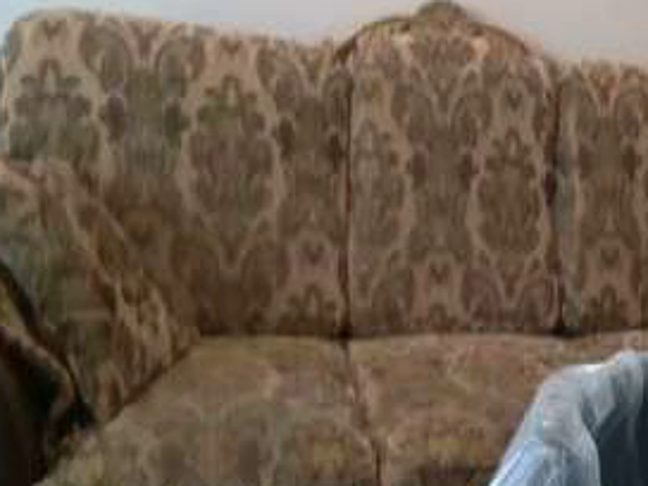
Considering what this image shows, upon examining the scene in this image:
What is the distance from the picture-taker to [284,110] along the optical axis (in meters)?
1.88

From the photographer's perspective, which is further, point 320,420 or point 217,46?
point 217,46

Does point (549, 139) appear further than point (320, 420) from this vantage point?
Yes

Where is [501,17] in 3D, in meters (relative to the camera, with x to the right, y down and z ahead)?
(0.510, -0.488, 2.208)

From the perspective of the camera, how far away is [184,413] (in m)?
1.40

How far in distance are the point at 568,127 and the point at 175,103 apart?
957mm

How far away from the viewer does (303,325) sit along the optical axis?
1854 mm

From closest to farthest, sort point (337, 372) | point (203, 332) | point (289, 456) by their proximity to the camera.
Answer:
point (289, 456)
point (337, 372)
point (203, 332)

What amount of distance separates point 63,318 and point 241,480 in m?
0.38

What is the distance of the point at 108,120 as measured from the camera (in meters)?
1.83

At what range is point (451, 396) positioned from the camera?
1482 mm

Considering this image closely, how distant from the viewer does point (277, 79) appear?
74.16 inches

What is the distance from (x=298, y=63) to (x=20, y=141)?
1.991 feet

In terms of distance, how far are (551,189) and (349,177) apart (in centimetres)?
52.0

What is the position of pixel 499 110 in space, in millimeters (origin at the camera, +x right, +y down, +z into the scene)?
(441, -252, 1931)

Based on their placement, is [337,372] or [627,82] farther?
[627,82]

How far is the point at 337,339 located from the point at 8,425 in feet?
2.51

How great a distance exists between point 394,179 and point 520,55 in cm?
42.2

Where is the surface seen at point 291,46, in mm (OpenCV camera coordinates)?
(-68, -350, 1918)

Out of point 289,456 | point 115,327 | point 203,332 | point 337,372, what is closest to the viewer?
point 289,456

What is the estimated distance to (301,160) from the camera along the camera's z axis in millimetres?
1876

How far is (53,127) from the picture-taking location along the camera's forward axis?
1.82 meters

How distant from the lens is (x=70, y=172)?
167.0 centimetres
